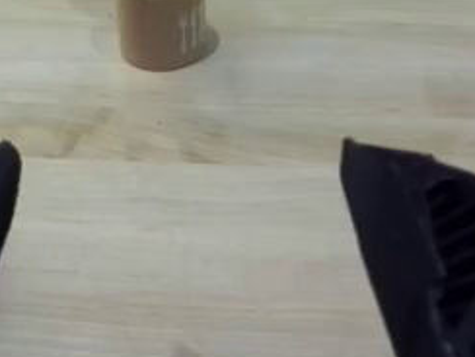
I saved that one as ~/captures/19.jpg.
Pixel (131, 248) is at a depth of 35.7 centimeters.
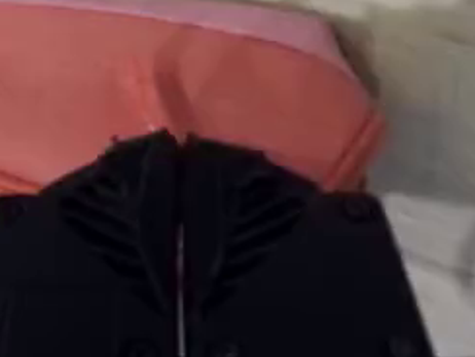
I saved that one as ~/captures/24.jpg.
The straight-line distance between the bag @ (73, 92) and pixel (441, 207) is 13.9 centimeters.
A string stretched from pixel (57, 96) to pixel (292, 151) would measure 7.9 centimeters.
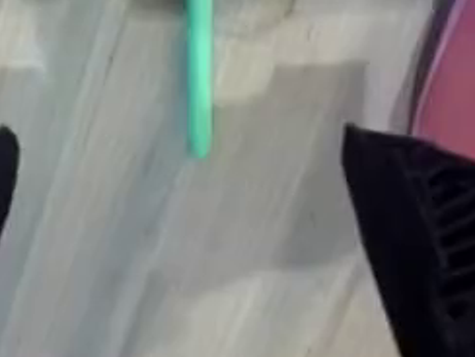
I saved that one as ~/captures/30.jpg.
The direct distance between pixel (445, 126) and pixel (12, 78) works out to 17.2 centimeters.
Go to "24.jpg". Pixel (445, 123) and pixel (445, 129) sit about 0.2 centimeters from each other.
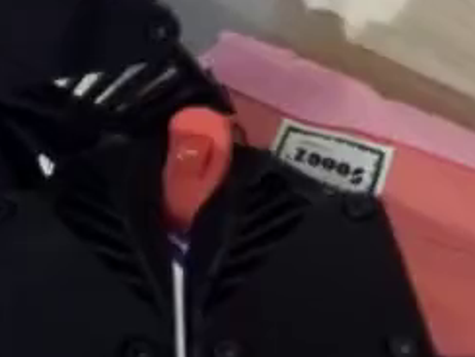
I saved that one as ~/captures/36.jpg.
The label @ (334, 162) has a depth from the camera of 22.6 centimeters.
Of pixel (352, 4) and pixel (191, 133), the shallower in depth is pixel (191, 133).
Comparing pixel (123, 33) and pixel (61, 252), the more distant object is pixel (123, 33).
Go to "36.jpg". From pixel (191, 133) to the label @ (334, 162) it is 5.8 centimeters.
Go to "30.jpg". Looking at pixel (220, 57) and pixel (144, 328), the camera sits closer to pixel (220, 57).
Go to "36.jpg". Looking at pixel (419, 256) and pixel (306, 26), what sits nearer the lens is pixel (419, 256).
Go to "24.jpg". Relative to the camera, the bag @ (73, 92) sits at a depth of 23.0 centimeters.
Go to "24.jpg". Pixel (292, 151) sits 21.9 centimeters from the camera.
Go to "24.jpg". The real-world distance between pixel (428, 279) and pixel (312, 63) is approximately 10.5 centimeters.
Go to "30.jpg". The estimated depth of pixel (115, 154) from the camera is 30.3 centimeters.
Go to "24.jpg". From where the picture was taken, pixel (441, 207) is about 27.0 centimeters away.
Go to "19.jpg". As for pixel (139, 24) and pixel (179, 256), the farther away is pixel (139, 24).
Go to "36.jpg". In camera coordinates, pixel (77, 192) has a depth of 17.0 centimeters.
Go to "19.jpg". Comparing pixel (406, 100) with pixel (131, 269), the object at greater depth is pixel (406, 100).
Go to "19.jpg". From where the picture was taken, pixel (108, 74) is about 45.3 centimeters away.
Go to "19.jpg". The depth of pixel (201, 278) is 34.8 centimeters.
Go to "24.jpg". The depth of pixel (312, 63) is 23.2 centimeters.
